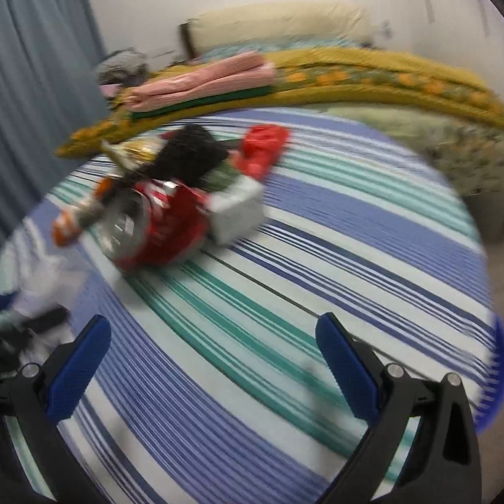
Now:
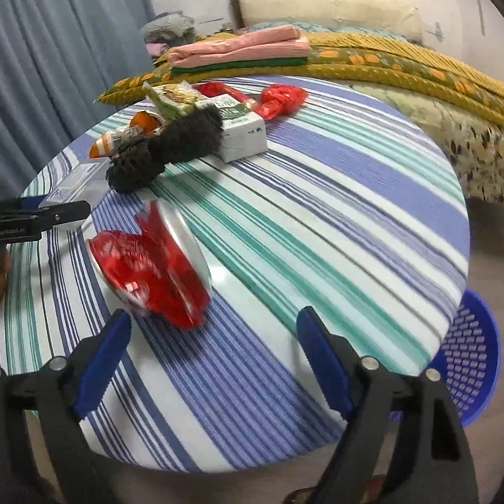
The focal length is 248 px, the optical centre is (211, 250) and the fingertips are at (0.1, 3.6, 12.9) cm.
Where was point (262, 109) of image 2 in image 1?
[250, 164]
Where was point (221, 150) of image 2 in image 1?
[214, 231]
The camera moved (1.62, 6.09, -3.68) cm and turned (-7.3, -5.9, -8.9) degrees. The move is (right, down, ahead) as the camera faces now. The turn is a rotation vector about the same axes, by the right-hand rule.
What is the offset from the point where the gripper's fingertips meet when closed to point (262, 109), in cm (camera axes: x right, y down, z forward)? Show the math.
Match in image 1: (250, 164)
Lens distortion: too large to triangulate
Depth by eye ≈ 25.0 cm
Right of the camera ≈ 6.0 cm
Down from the camera ≈ -16.4 cm
Offset = (right, down, depth) - fingertips = (6.0, -16.4, 25.0) - (0.1, 3.6, 12.9) = (5.9, -20.0, 12.1) cm
If I closed now, would that point be between the fingertips? no
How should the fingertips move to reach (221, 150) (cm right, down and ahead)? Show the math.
Match in image 1: (214, 231)
Lens distortion: too large to triangulate
Depth by eye ≈ 22.7 cm
Right of the camera ≈ 1.0 cm
Down from the camera ≈ -9.7 cm
Offset = (right, down, depth) - fingertips = (1.0, -9.7, 22.7) - (0.1, 3.6, 12.9) = (0.9, -13.3, 9.8) cm
If I closed now, would that point be between the fingertips? no
